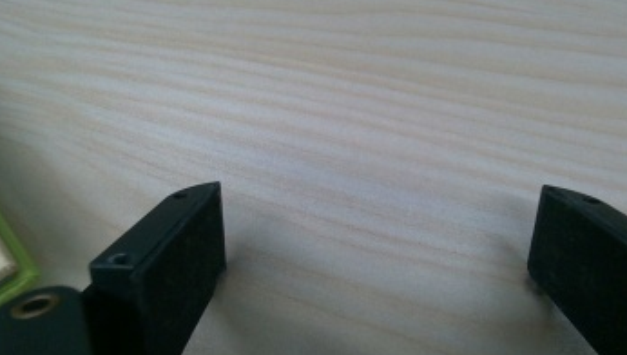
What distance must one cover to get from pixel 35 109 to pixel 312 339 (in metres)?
0.115

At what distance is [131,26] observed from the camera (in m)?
0.151

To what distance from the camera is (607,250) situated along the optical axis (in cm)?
6.3

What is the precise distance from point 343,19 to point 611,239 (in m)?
0.116

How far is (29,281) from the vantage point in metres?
0.085

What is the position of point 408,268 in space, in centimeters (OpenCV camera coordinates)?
(2.4, 2.3, 10.0)

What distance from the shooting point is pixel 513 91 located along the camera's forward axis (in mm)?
127

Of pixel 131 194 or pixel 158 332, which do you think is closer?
pixel 158 332

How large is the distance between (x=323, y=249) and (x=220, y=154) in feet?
0.141

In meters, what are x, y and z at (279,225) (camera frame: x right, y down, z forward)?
(-0.009, 0.013, 0.108)

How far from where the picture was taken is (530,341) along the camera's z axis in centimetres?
8.9

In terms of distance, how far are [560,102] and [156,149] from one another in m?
0.129

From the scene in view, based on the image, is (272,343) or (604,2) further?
(604,2)

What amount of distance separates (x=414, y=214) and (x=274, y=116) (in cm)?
5.3

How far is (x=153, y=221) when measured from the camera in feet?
0.235

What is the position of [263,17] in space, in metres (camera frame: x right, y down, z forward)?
(-0.019, -0.061, 0.150)

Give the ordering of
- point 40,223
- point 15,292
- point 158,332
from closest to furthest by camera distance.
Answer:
point 158,332
point 15,292
point 40,223

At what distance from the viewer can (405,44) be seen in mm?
139

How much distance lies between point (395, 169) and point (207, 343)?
6.7 centimetres

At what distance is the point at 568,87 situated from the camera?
12.6cm

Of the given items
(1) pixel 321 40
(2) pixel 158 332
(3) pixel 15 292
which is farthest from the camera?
(1) pixel 321 40

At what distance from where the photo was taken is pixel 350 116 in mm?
125

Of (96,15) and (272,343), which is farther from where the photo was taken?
(96,15)
